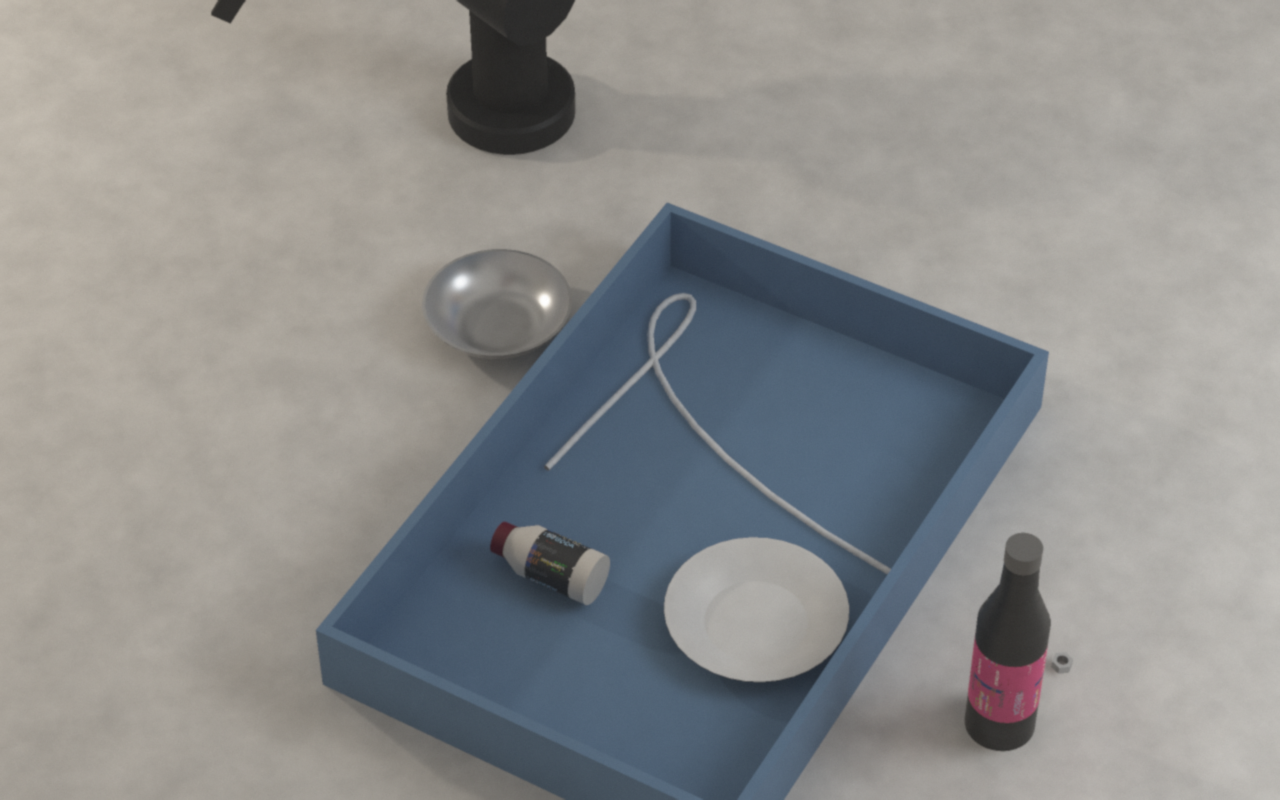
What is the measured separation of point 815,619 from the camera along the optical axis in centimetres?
263.4

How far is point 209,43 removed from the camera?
317.3 centimetres

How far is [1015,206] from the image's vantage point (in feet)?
9.847

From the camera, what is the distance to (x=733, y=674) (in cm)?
257.6

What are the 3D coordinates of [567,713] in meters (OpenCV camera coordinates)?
(-0.062, 0.266, 2.574)

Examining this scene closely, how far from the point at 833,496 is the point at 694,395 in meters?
0.176

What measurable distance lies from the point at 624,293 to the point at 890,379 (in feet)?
0.863

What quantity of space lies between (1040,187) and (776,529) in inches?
20.77

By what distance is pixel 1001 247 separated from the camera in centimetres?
296.2

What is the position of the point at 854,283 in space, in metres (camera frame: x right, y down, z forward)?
(0.200, -0.108, 2.823)

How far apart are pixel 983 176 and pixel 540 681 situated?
767 millimetres

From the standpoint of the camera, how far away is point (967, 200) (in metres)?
3.008

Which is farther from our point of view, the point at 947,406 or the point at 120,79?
the point at 120,79

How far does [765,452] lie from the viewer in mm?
2776

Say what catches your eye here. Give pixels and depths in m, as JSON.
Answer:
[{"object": "bowl", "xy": [497, 303], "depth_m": 2.906}]

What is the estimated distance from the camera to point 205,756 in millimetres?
2548

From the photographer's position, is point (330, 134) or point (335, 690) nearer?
point (335, 690)

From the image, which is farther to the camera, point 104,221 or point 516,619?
point 104,221
